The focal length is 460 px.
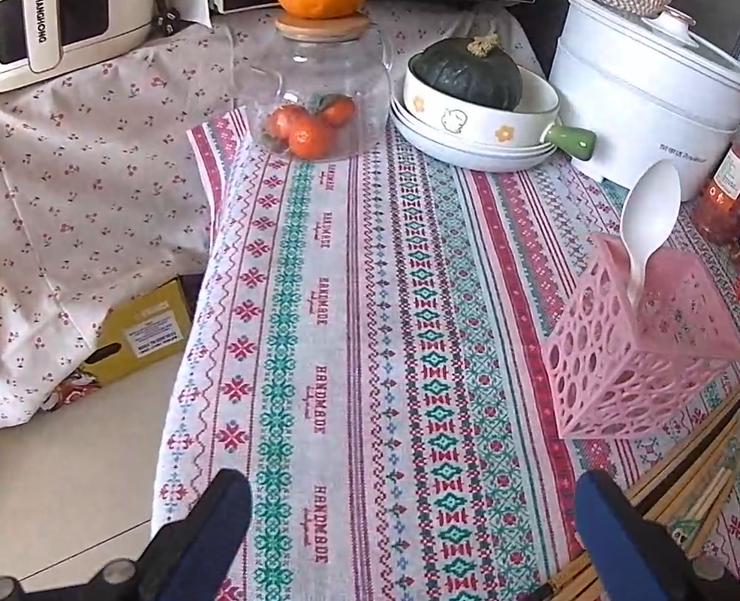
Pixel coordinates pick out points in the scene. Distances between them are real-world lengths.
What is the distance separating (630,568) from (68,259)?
0.604 meters

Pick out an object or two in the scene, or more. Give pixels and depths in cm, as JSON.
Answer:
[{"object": "white plastic spoon", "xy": [651, 205], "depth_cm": 20.0}, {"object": "pink perforated plastic utensil basket", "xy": [645, 347], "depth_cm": 16.8}, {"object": "striped woven tablecloth", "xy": [371, 347], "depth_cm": 27.5}]

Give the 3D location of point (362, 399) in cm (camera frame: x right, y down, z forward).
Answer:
(-0.5, 5.5, 25.5)

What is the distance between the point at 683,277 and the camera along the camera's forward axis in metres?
0.217

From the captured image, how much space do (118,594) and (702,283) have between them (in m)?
0.277

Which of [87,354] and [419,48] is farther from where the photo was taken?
[419,48]

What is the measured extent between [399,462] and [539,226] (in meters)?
0.242

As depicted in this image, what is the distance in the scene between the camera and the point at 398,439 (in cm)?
24.0

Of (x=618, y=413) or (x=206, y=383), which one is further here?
(x=206, y=383)

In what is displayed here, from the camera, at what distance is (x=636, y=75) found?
33.1 cm

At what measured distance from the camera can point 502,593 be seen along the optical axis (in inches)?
7.25

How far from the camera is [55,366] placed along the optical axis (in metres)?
0.447

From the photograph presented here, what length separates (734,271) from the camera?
36.8 centimetres

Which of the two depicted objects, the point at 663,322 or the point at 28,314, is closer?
the point at 663,322

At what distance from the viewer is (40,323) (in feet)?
1.418

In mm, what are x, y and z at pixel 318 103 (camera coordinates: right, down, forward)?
(-48, -176, 383)

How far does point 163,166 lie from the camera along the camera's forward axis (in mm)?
505

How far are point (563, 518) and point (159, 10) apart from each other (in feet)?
1.999
